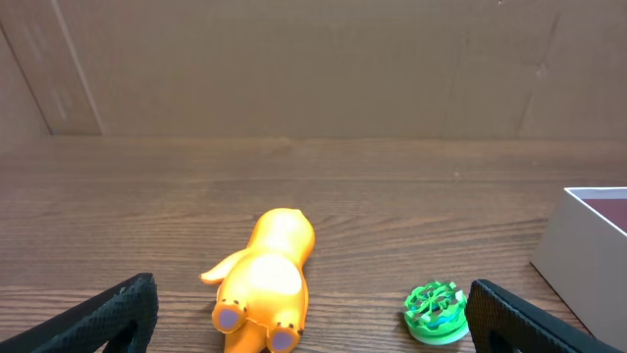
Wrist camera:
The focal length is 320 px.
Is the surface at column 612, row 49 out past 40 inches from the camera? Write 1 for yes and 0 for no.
0

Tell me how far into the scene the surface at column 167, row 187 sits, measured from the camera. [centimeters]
around 46.2 centimeters

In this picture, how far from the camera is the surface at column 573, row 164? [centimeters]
around 52.4 centimeters

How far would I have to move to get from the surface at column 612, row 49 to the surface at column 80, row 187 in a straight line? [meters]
around 0.875 meters

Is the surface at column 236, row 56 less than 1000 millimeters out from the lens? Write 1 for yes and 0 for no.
1

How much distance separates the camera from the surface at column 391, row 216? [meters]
around 0.403 meters

